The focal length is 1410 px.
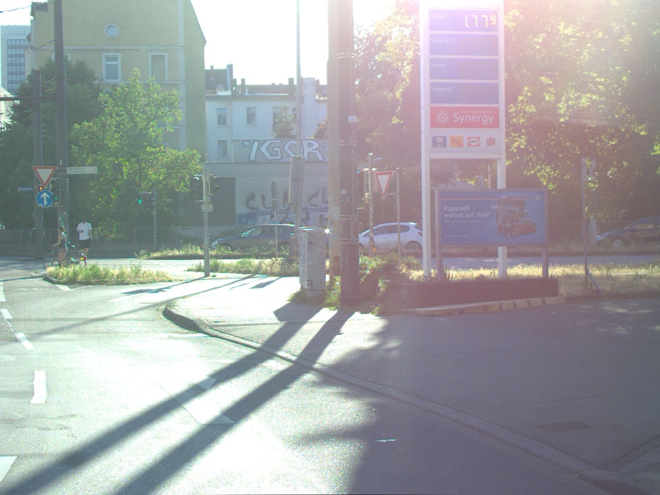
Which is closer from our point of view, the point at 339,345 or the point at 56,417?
the point at 56,417

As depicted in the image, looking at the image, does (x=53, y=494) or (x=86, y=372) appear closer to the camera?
(x=53, y=494)

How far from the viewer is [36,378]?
15166mm

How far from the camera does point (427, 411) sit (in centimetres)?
1266

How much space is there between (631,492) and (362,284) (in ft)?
52.6

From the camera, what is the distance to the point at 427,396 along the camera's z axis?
1370cm

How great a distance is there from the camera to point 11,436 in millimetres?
10844

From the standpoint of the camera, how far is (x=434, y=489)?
8.63 m

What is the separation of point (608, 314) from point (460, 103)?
9.46m

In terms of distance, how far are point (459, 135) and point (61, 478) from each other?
843 inches

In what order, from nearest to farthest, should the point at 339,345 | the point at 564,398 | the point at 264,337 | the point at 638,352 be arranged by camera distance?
the point at 564,398, the point at 638,352, the point at 339,345, the point at 264,337

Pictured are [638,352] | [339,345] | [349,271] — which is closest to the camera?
[638,352]

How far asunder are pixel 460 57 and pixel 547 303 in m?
8.63

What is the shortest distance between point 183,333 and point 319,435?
37.9ft

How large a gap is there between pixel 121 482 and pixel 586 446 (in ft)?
11.0

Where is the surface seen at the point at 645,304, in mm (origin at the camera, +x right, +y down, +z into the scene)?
(4982, 897, 22355)

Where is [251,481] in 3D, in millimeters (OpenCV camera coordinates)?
(-489, 1448, 8826)

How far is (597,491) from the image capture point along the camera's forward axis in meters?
8.61

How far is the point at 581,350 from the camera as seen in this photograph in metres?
15.9

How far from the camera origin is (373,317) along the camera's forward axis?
22.4 m

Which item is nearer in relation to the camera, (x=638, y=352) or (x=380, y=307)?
(x=638, y=352)

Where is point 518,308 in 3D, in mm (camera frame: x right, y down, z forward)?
(2899, 931, 21749)

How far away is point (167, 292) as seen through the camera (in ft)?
112
